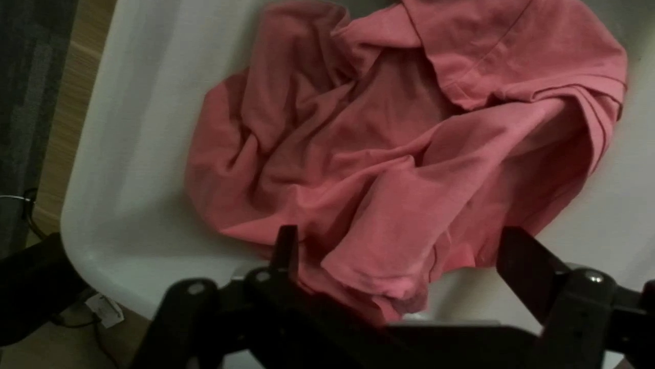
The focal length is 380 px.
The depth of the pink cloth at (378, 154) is 23.7 centimeters.
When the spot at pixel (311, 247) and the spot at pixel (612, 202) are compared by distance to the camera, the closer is the spot at pixel (612, 202).
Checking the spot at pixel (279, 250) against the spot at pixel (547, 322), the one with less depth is the spot at pixel (547, 322).
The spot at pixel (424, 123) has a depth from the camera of 23.4 centimeters.
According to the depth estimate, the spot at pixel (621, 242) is 18.9 centimeters from the camera.
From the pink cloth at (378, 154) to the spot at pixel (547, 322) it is 15.9 centimeters.
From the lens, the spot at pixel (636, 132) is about 19.9 centimeters away.
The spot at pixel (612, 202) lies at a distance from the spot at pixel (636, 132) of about 3.9 centimeters.
